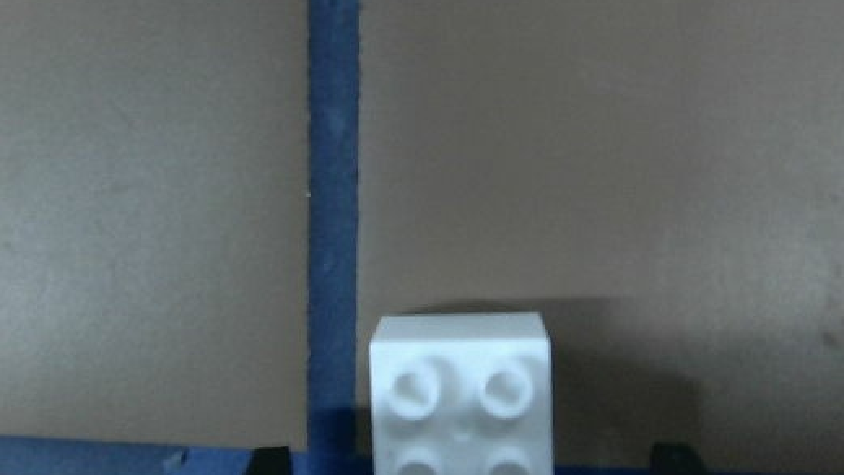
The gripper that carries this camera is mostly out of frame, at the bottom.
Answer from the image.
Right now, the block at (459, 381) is 34 millimeters from the gripper tips.
